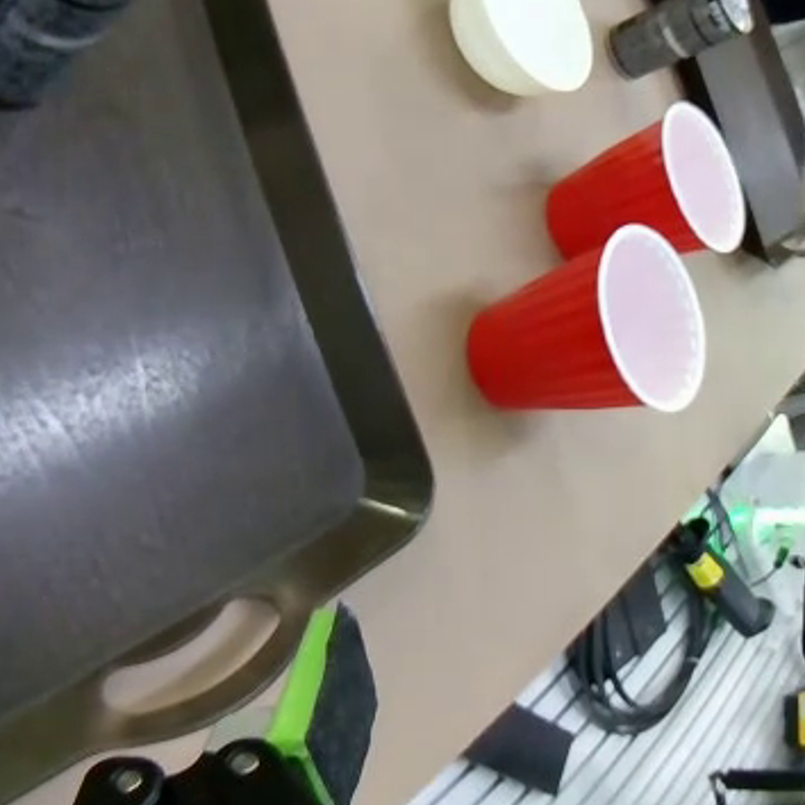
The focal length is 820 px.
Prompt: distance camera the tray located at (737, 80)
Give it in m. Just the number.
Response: 0.882

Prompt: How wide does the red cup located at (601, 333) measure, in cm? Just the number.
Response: 8.3

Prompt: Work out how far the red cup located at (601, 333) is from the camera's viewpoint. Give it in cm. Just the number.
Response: 39.8

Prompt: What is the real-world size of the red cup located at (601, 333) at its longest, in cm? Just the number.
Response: 12.8

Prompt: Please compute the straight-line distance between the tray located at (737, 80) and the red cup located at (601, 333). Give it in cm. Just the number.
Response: 58.4

